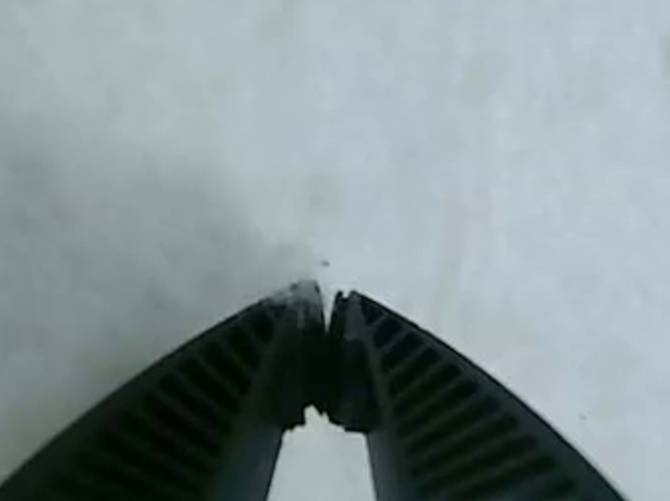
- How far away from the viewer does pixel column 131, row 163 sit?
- ~13.1 centimetres
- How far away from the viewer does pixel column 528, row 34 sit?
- ~14.9 centimetres
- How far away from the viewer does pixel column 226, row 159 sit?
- ~13.6 centimetres
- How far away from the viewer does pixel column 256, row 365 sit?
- ~11.6 centimetres
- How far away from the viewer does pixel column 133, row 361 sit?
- ~13.5 centimetres
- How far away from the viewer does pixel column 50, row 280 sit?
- ~13.0 centimetres
